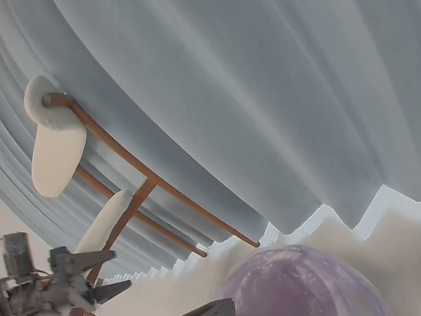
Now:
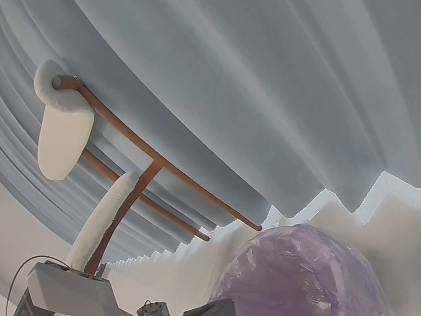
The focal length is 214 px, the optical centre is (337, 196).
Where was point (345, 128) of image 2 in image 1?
[343, 143]
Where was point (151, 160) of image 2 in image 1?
[145, 177]
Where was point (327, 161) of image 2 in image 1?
[325, 178]
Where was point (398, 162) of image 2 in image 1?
[398, 175]
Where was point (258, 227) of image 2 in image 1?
[256, 243]
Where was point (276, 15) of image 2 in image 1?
[268, 27]
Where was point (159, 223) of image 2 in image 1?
[155, 240]
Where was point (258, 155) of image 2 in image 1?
[253, 172]
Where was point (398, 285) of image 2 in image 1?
[401, 304]
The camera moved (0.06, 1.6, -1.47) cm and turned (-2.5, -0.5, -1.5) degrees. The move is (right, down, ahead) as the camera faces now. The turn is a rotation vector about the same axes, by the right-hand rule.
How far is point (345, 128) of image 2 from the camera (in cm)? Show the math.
Match in image 1: (343, 143)
Lens distortion: small
Without the rotation = (343, 143) rotated by (2.5, 0.5, 1.5) degrees = (346, 133)
Parallax in y = 133 - 128 = 5 px, too small to triangulate
Depth by eye ≈ 42.2 cm
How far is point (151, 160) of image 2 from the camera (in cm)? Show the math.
Match in image 1: (145, 177)
Lens distortion: too large to triangulate
Depth by eye ≈ 44.1 cm
